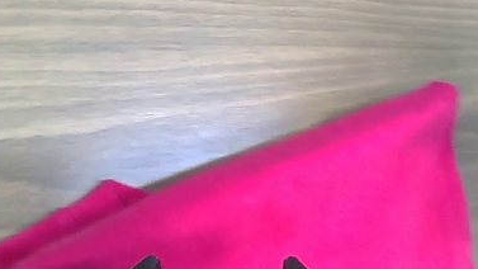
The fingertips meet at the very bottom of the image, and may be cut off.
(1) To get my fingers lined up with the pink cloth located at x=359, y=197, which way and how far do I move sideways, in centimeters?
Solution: 7.3 centimeters to the right
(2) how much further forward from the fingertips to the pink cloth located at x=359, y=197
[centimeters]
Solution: about 10.0 centimeters
